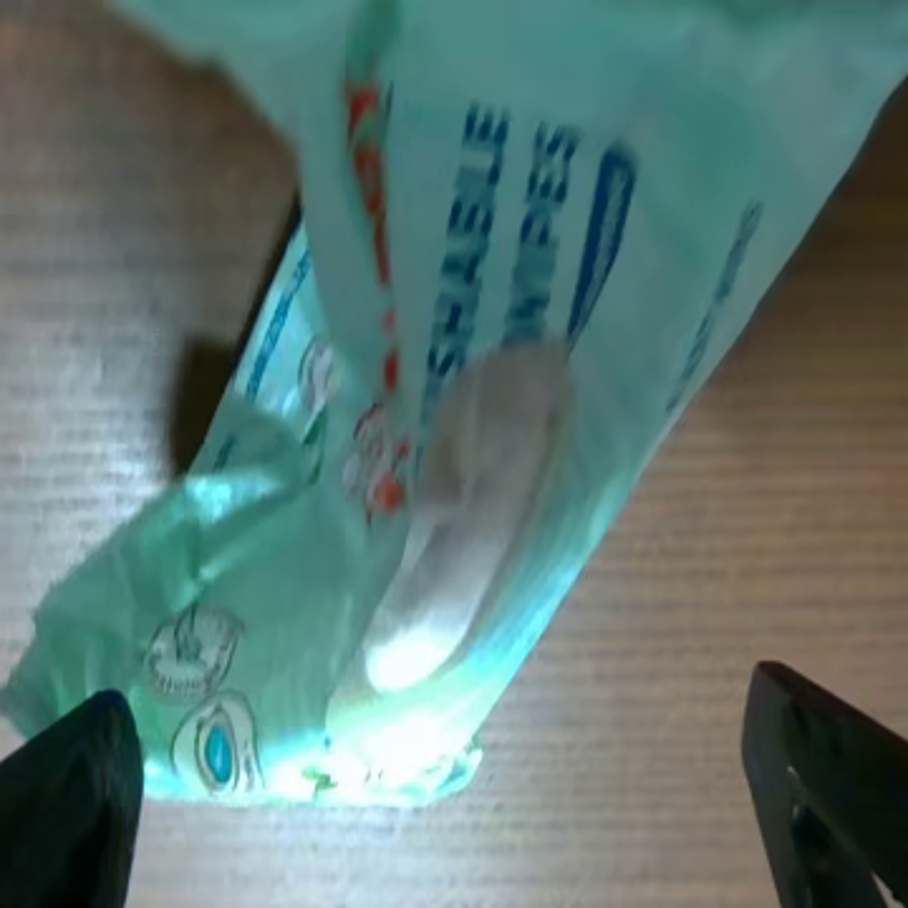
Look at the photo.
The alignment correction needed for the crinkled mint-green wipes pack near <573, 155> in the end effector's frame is 16 millimeters right and 64 millimeters up.
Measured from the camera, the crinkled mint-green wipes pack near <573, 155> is 87 millimeters away.
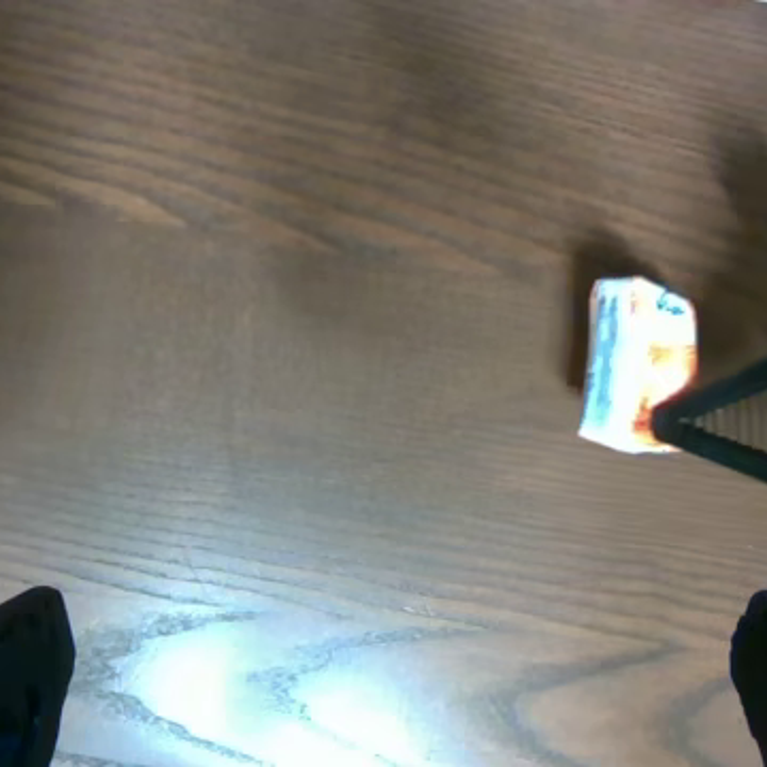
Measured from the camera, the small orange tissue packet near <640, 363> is 322 millimeters away.
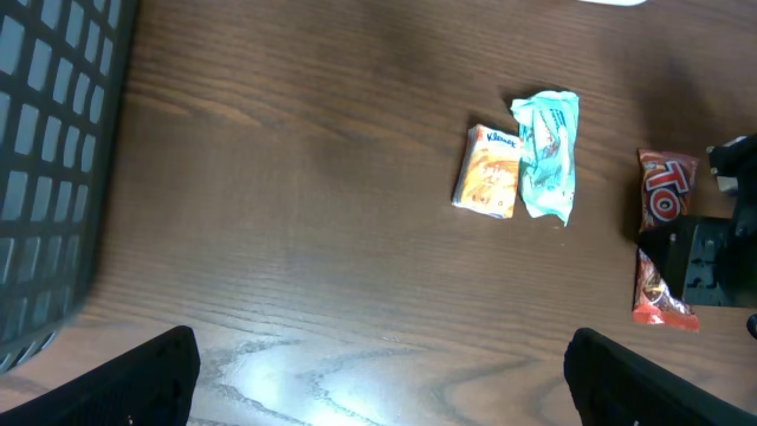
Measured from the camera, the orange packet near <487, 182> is 333 millimeters away.
